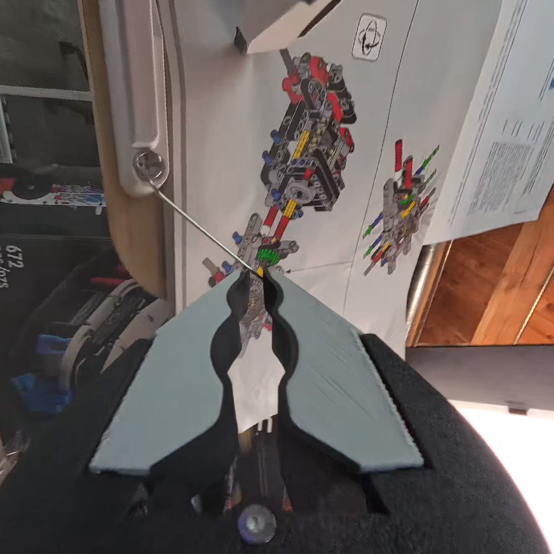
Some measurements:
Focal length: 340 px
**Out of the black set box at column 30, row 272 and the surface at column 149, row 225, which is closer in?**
the surface at column 149, row 225

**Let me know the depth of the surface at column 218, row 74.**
approx. 13.2 centimeters

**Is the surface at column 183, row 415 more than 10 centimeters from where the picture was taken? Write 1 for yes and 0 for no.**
0

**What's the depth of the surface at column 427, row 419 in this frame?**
approx. 7.2 centimeters

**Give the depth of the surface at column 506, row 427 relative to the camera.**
approx. 31.8 centimeters

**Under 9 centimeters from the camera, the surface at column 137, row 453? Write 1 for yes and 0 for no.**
1

